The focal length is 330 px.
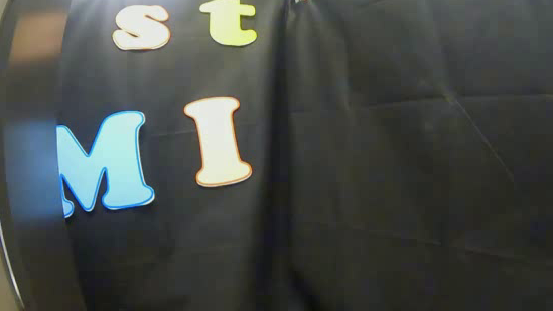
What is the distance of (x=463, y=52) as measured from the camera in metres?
0.624

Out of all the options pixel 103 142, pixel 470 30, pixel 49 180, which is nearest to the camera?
pixel 49 180

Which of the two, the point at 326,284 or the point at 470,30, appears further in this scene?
the point at 326,284

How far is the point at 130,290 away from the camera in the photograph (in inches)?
27.97

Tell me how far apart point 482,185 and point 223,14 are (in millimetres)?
1056

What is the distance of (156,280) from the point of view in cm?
75.2

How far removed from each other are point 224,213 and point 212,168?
0.151 metres

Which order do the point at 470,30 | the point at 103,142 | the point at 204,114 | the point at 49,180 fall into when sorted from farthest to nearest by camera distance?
the point at 204,114
the point at 103,142
the point at 470,30
the point at 49,180

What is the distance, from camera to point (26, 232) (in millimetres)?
287

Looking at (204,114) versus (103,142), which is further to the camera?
(204,114)

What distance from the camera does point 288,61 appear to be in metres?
1.094

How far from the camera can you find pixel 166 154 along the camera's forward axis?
0.862 metres

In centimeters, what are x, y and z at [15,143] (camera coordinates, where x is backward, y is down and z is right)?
(-28.8, -3.9, -29.9)

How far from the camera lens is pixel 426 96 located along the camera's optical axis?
698 millimetres

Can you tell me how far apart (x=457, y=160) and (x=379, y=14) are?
1.707ft

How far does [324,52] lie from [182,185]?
625 mm

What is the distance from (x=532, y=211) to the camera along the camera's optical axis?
47.8cm

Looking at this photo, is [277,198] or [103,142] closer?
[103,142]

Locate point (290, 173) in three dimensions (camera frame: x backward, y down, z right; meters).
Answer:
(-1.001, 0.063, 0.044)

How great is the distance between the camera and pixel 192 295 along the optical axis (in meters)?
0.787

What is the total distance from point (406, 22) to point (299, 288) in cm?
94.6

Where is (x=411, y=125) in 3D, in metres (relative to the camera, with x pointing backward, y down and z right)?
(-0.722, -0.095, 0.317)

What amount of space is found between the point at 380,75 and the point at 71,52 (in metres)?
0.915
